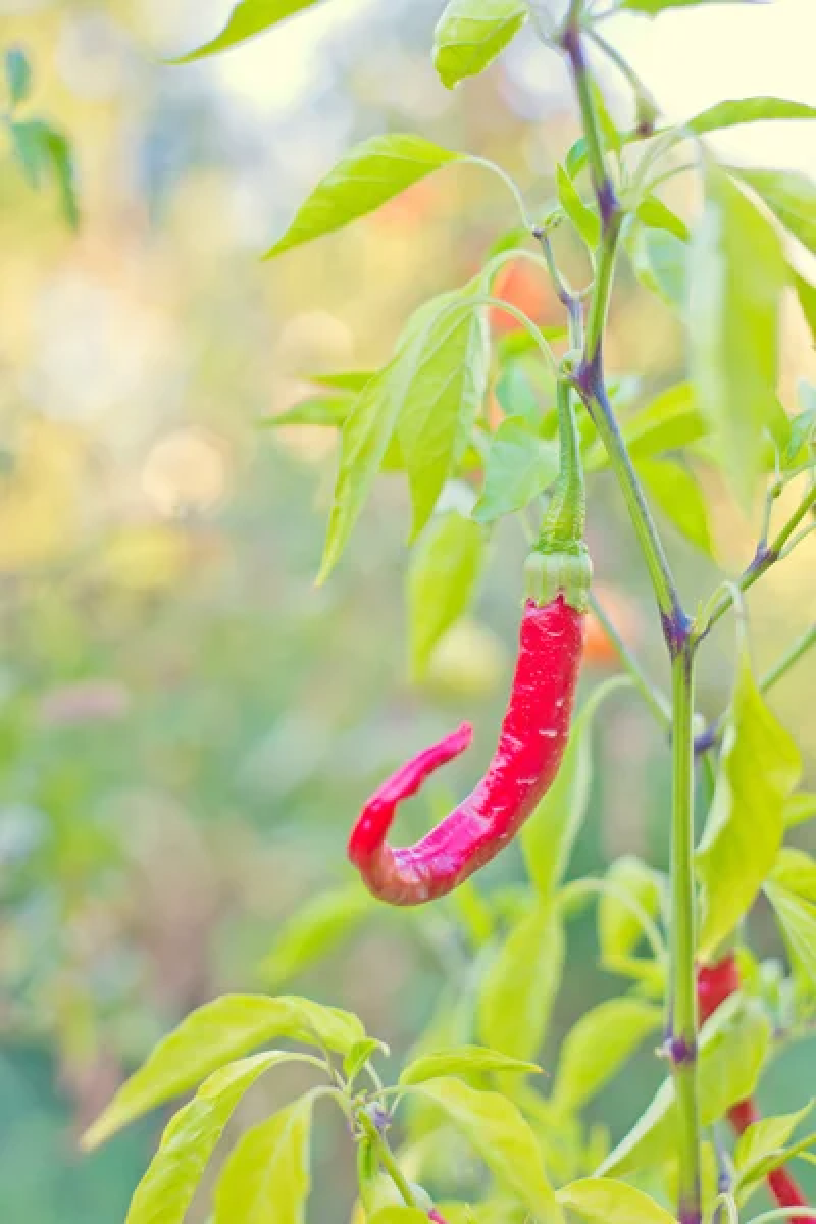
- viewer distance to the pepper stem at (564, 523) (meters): 0.47
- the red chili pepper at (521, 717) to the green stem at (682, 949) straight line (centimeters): 7
